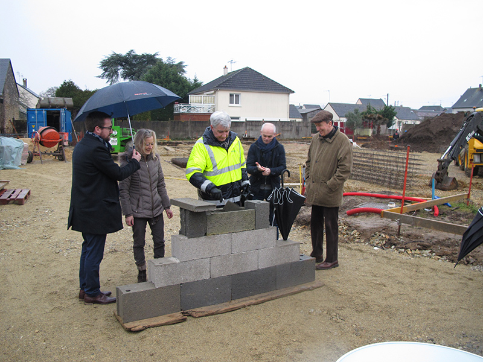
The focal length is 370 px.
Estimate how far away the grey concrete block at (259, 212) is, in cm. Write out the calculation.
Endpoints: (257, 200), (257, 229)
Actual size ≈ 30.7 cm
Apparent size = 229 - 200 = 29 px
Depth = focal length * actual size / apparent size = 370 * 30.7 / 29 = 391.7 cm
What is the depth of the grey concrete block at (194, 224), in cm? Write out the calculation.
Endpoints: (189, 210), (189, 238)
Actual size ≈ 25.9 cm
Apparent size = 238 - 210 = 28 px
Depth = focal length * actual size / apparent size = 370 * 25.9 / 28 = 342.2 cm
